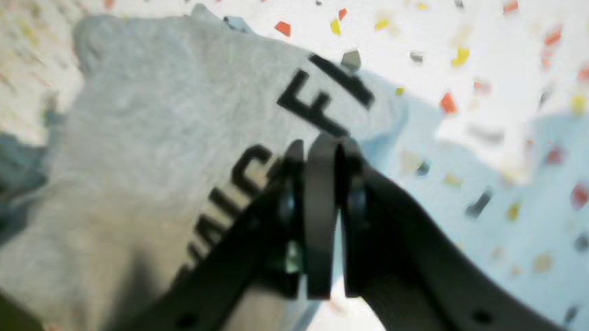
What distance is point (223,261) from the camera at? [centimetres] 7.4 centimetres, roughly.
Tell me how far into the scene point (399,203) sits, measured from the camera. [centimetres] Depth: 8.4 centimetres.
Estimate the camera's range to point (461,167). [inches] Depth: 7.3 inches.
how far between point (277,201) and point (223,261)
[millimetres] Around 20 millimetres.
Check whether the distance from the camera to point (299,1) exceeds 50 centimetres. No.
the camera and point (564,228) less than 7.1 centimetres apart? No.
